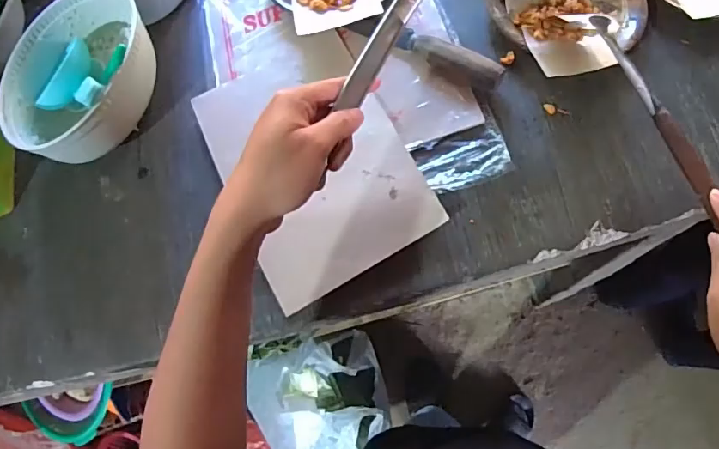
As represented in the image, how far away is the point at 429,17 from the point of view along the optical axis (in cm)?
57.3

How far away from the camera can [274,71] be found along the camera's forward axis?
58.0 cm

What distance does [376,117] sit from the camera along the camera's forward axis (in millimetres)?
547

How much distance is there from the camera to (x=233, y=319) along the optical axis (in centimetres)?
35.2

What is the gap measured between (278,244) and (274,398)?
62.4 cm

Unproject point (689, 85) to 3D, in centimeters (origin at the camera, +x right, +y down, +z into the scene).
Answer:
(37.1, -16.6, 50.7)

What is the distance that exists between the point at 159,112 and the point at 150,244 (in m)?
0.155

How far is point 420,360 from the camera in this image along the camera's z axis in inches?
54.47

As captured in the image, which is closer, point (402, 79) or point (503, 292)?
point (402, 79)

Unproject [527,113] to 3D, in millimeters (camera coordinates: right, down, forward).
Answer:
(175, -119, 530)

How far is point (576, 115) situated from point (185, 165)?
0.437m

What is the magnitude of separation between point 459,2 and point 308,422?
0.842 m

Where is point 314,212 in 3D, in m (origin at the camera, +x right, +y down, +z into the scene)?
(-0.046, -0.012, 0.531)

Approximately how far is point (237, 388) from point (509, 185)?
0.325m

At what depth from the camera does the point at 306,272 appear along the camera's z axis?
51.2 centimetres

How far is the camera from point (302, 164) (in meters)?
0.341

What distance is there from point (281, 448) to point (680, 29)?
3.508ft

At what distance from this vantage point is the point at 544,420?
132.1cm

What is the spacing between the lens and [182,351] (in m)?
0.339
